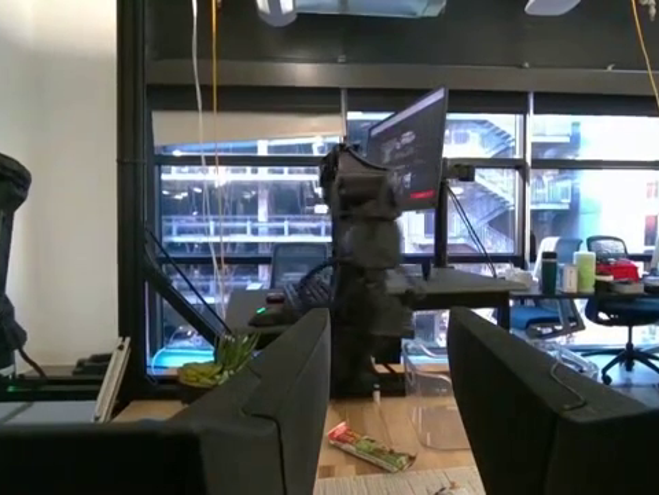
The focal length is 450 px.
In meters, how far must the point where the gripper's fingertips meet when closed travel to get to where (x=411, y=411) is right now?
0.659

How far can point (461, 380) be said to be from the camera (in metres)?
0.090

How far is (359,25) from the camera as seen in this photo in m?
3.548

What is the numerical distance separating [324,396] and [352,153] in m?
0.644

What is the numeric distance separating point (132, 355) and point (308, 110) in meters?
3.134

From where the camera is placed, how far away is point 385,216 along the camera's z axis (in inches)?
20.77

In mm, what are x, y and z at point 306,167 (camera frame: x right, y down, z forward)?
(-178, -650, 3628)

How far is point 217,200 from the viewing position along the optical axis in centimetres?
365.2

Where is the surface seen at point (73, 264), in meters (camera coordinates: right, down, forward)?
(-1.914, 0.129, 3.399)

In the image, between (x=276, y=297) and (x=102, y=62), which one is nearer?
(x=276, y=297)

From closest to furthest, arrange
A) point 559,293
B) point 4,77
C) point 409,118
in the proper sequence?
point 409,118 < point 559,293 < point 4,77

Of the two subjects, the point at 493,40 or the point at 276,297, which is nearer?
the point at 276,297

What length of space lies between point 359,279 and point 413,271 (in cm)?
89.5

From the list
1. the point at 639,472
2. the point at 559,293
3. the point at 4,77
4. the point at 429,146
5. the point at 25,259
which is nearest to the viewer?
the point at 639,472

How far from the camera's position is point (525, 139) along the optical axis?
3642 millimetres

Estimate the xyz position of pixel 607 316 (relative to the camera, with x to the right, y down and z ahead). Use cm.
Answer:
(209.5, 52.3, 325.1)

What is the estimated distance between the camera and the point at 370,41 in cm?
354.8

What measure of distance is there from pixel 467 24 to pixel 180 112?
7.914ft

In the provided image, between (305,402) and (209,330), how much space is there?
766mm

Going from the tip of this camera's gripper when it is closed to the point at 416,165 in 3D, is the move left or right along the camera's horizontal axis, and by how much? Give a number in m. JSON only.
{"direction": "right", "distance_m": 0.237}

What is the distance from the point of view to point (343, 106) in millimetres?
3592

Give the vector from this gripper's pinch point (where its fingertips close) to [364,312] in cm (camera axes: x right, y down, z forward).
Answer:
(2.8, 6.1, 43.4)

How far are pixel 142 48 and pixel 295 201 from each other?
2.865 metres

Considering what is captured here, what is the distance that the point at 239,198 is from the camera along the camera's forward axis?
11.965ft

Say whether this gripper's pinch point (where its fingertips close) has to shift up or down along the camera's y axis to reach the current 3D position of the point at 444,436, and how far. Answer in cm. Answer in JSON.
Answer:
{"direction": "down", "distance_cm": 24.7}

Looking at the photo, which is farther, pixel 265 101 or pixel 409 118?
pixel 265 101

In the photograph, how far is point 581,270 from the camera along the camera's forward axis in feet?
7.649
